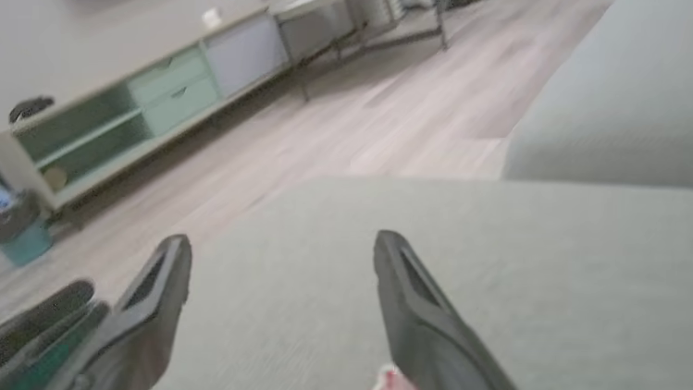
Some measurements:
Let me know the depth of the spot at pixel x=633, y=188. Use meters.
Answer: Roughly 0.372 meters from the viewpoint.
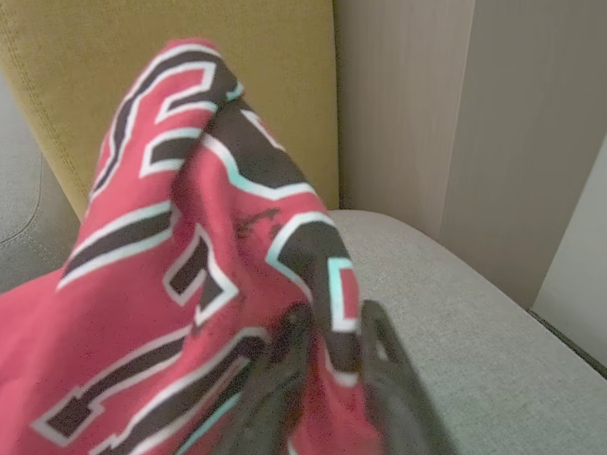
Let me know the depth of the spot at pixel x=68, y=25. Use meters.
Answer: Roughly 0.325 meters from the viewpoint.
